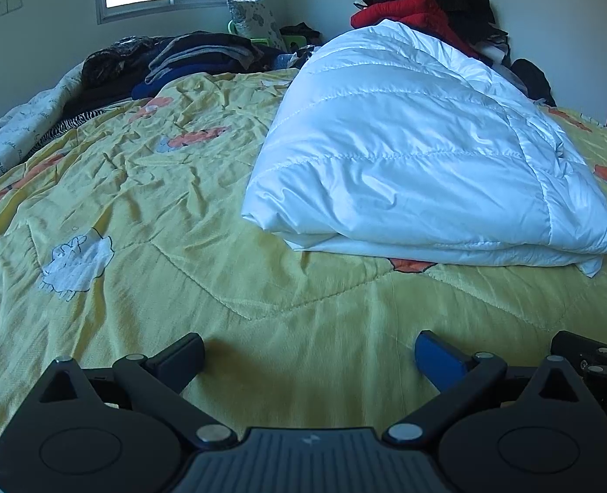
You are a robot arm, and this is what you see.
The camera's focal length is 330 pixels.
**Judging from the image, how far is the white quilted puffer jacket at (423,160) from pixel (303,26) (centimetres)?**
267.8 cm

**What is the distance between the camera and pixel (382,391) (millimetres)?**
124 mm

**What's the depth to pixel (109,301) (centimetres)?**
16.1 cm

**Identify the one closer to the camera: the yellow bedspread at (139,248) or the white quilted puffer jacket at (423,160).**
the white quilted puffer jacket

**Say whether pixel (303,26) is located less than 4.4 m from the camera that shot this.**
yes

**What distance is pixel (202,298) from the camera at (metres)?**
0.166 m

